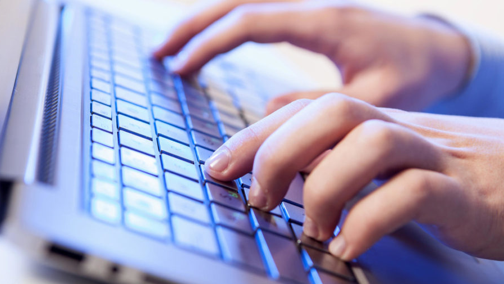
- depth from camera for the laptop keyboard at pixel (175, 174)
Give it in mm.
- 217 mm
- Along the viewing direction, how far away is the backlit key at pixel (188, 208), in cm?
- 20.2 cm
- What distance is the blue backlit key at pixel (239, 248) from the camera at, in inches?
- 7.6 in
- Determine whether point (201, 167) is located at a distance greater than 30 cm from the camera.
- No
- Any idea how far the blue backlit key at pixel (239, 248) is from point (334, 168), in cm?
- 3.8 cm
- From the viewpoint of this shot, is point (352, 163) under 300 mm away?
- Yes
